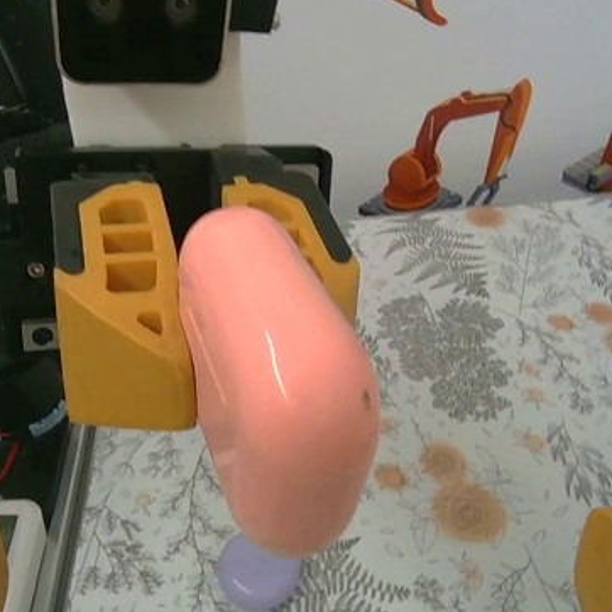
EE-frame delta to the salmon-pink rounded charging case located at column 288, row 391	0.0 cm left / 2.0 cm up / 0.9 cm forward.
